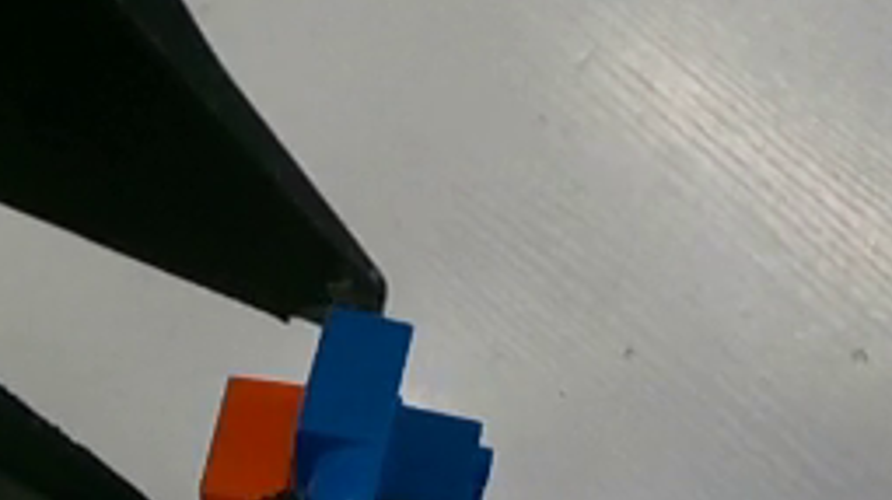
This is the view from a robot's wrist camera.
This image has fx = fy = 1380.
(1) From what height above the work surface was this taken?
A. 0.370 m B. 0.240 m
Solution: A
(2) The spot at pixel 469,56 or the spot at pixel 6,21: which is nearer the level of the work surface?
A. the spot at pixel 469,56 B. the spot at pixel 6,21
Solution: A
